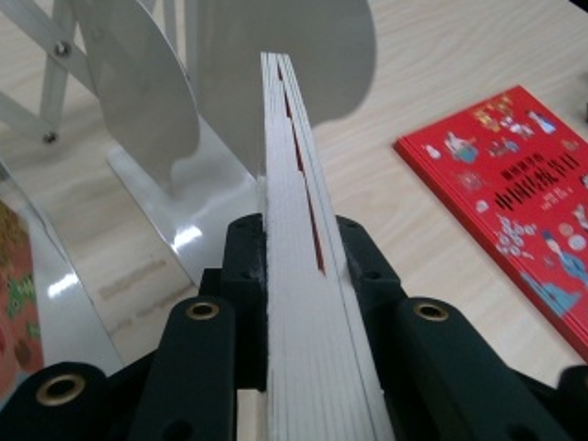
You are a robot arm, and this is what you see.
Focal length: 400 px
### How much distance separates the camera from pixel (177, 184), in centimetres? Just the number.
28.9

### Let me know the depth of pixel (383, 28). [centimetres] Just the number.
44.8

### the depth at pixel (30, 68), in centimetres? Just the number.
31.7

